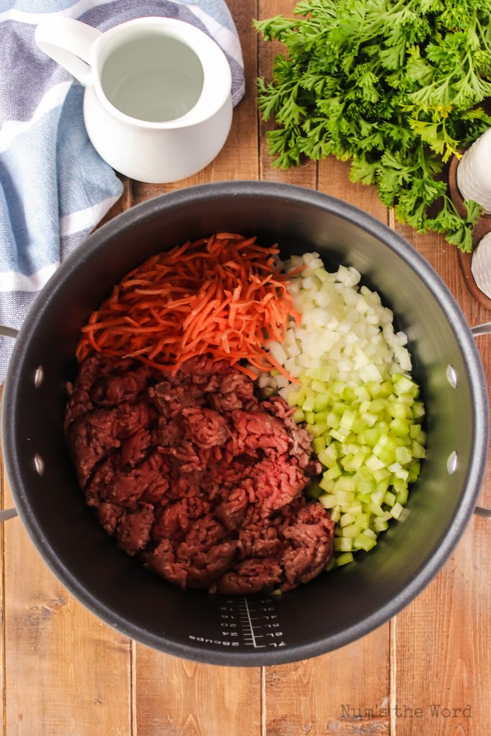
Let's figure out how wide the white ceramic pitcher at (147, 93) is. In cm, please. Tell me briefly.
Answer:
About 13.6 cm across.
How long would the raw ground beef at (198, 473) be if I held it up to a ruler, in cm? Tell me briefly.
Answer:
Around 20.5 cm long.
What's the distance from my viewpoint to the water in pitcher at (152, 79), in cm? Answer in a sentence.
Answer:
I'd say 65.0 cm.
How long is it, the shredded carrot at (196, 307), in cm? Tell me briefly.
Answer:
Estimated 13.9 cm.
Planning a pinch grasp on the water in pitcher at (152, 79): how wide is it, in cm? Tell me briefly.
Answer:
Around 6.7 cm across.
